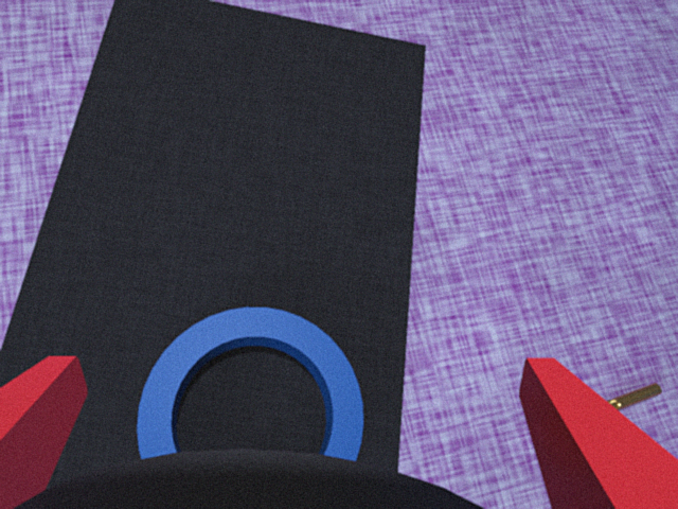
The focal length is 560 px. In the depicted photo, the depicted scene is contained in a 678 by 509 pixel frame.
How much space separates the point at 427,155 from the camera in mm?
363

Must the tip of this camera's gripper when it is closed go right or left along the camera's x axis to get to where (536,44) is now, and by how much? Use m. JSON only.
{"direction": "right", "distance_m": 0.152}

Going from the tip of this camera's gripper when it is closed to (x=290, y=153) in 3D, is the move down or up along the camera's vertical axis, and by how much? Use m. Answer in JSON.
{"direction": "up", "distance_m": 0.088}

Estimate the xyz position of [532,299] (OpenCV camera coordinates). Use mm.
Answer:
(117, 27, 340)

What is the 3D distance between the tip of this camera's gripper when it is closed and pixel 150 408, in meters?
0.166

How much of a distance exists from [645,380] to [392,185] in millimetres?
190

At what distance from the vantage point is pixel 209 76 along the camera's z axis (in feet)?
1.164

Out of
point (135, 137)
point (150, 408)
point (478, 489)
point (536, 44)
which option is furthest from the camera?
point (536, 44)

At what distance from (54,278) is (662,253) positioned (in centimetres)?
36.7

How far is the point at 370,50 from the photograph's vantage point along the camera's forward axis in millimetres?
383

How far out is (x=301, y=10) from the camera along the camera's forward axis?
38.6 cm

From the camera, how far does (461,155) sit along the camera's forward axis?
1.204ft

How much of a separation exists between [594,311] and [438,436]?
128mm

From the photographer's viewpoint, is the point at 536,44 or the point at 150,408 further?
the point at 536,44

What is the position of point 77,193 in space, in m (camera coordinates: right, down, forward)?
(-0.146, -0.034, 0.315)

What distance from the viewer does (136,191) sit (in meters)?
0.321

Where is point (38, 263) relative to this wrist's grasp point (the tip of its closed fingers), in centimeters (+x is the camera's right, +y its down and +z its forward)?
(-15.1, -2.1, 17.6)

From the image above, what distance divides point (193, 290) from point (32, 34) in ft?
0.631

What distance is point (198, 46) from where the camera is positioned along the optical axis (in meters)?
0.361

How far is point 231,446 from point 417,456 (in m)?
0.097

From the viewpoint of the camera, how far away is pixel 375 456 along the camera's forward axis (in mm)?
293

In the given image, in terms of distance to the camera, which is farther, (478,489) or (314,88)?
(314,88)

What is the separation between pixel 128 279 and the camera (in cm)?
30.3

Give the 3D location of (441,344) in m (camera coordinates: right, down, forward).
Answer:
(0.058, 0.051, 0.321)

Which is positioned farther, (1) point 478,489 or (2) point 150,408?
(1) point 478,489

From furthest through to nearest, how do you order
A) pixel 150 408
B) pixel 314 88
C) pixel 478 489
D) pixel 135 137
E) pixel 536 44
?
pixel 536 44, pixel 314 88, pixel 135 137, pixel 478 489, pixel 150 408

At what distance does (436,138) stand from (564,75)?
0.116 metres
